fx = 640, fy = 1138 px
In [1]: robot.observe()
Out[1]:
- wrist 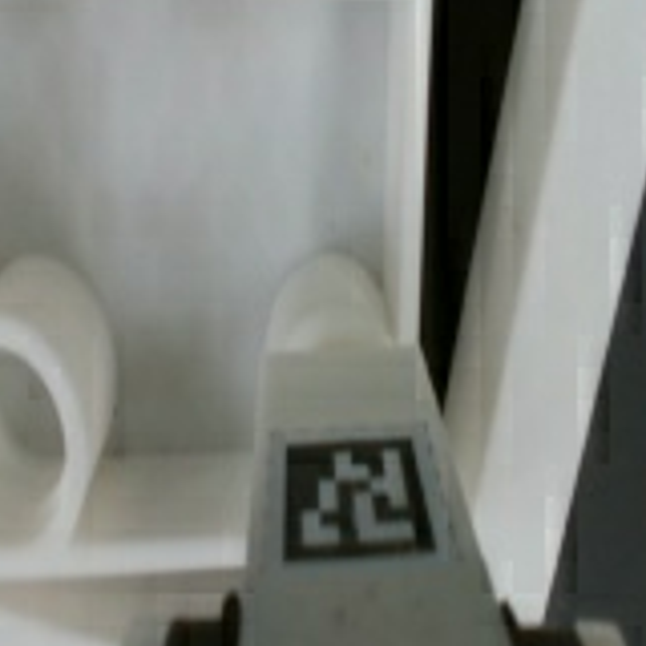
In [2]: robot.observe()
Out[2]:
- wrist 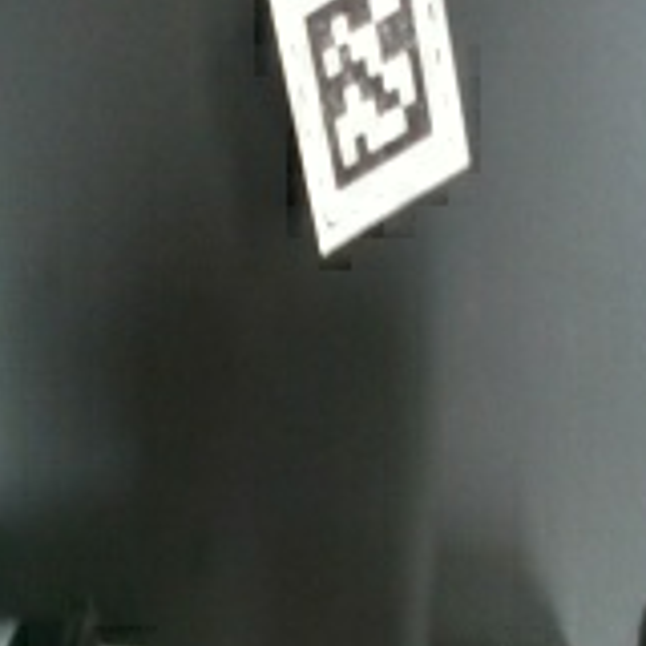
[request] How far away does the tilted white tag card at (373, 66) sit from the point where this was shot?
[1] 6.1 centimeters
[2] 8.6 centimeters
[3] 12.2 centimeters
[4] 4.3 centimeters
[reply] [3] 12.2 centimeters
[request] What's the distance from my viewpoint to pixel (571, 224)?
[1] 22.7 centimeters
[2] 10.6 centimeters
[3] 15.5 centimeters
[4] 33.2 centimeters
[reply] [3] 15.5 centimeters
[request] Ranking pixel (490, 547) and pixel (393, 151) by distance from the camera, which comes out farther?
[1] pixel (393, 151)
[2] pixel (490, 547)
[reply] [2] pixel (490, 547)
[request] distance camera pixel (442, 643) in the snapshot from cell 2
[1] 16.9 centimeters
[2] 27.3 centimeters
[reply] [1] 16.9 centimeters
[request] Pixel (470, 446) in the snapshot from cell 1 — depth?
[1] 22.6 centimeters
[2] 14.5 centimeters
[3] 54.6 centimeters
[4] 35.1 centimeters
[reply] [2] 14.5 centimeters
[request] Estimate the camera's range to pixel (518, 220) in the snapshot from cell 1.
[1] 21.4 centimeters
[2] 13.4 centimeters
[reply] [2] 13.4 centimeters
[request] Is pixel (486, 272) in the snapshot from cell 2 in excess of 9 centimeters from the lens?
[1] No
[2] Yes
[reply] [2] Yes
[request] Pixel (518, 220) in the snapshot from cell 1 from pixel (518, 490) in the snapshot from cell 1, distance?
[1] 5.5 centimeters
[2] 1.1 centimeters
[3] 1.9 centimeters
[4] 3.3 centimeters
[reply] [4] 3.3 centimeters
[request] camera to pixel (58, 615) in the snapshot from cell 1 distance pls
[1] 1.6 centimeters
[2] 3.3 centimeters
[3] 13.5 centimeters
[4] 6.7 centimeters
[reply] [3] 13.5 centimeters
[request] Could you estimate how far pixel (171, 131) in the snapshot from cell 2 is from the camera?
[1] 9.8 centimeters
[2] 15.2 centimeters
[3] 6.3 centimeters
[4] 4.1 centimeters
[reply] [2] 15.2 centimeters
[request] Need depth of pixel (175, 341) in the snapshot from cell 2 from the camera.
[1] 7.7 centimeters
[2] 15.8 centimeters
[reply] [2] 15.8 centimeters
